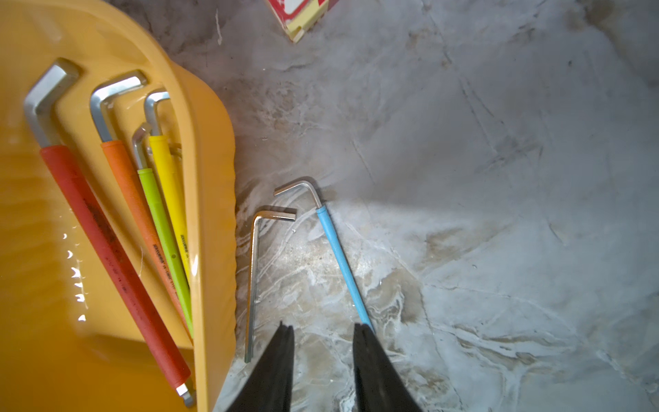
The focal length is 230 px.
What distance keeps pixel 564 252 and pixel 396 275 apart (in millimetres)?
113

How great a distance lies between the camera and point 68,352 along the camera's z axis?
18.9 centimetres

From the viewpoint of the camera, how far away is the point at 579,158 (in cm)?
14.3

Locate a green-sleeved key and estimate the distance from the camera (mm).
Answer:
(160,228), 164 mm

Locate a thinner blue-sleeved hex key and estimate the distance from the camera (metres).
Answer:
[342, 263], 0.168 metres

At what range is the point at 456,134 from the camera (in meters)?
0.146

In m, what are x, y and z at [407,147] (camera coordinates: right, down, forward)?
(0.053, -0.035, 0.150)

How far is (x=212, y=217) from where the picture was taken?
11.7 cm

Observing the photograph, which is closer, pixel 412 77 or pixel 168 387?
pixel 412 77

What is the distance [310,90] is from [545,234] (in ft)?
0.591

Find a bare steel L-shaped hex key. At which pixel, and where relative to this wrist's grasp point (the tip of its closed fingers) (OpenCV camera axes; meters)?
[253, 278], offset (-0.056, 0.003, 0.084)

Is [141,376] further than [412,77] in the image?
Yes

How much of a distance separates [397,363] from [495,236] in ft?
0.394

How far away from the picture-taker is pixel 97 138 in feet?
0.534

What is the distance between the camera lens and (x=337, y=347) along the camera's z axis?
189 millimetres

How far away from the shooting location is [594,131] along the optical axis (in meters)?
0.139

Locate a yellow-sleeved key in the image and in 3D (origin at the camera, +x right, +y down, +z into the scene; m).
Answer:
(171, 185), at (-0.104, -0.012, 0.155)

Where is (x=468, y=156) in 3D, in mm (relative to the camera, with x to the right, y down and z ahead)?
(92, -29, 148)

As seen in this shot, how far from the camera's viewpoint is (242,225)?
0.171 metres

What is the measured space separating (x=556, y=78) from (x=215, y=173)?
199 millimetres

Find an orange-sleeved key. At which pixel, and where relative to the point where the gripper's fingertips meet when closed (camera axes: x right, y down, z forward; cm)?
(131, 192), offset (-13.5, -5.9, 6.5)

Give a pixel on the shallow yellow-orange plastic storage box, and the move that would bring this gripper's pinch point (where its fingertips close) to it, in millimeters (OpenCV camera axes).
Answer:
[214,220], offset (-58, -43, 25)

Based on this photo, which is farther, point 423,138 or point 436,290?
point 436,290
